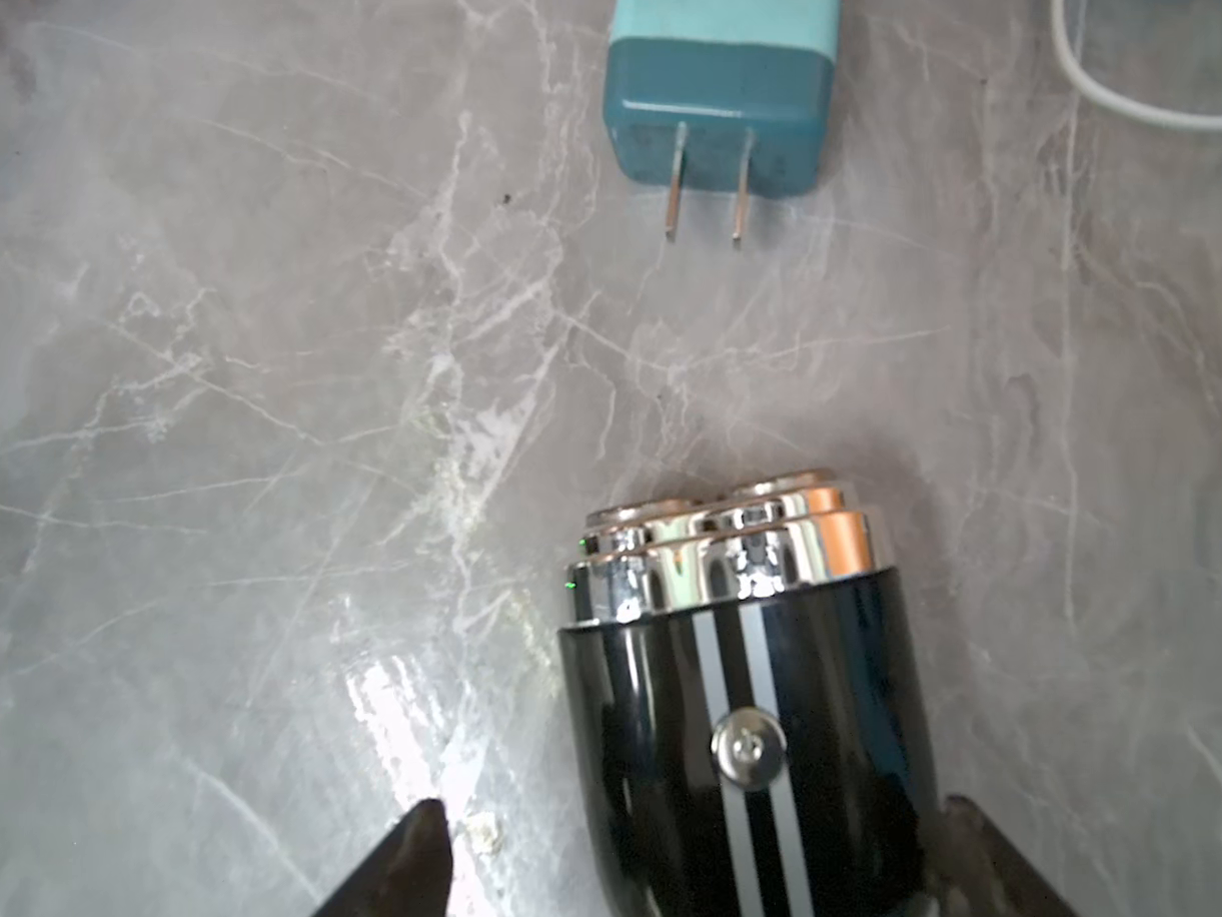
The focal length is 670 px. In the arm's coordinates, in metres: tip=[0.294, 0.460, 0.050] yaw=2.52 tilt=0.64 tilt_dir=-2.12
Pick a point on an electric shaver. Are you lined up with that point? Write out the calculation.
Electric shaver: at (751, 749)
Where the gripper would land if it went straight down: (695, 836)
Error right in the image: about 0.008 m
Error up in the image: about 0.012 m
Image right, in the arm's axes = (cos(yaw), sin(yaw)) = (cos(2.52), sin(2.52)) = (-0.813, 0.582)
Image up, in the arm's axes = (-sin(yaw), cos(yaw)) = (-0.582, -0.813)
Move = error right * image right + error up * image up = 0.008 * (-0.813, 0.582) + 0.012 * (-0.582, -0.813) = (-0.013, -0.005) m
New position = tip + move = (0.294, 0.460) + (-0.013, -0.005) = (0.281, 0.455) m
Distance to move = sqrt((-0.013)^2 + (-0.005)^2) = 0.014 m
Lined up (within 0.02 m)? 0.014 < 0.02, so yes
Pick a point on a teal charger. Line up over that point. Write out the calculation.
Teal charger: at (724, 21)
Where the gripper would land if it went straight down: (695, 836)
Error right in the image: about 0.005 m
Error up in the image: about 0.124 m
Image right, in the arm's axes = (cos(yaw), sin(yaw)) = (cos(2.52), sin(2.52)) = (-0.813, 0.582)
Image up, in the arm's axes = (-sin(yaw), cos(yaw)) = (-0.582, -0.813)
Move = error right * image right + error up * image up = 0.005 * (-0.813, 0.582) + 0.124 * (-0.582, -0.813) = (-0.076, -0.098) m
New position = tip + move = (0.294, 0.460) + (-0.076, -0.098) = (0.218, 0.362) m
Distance to move = sqrt((-0.076)^2 + (-0.098)^2) = 0.124 m
Already lined up (within 0.02 m)? 0.124 >= 0.02, so no
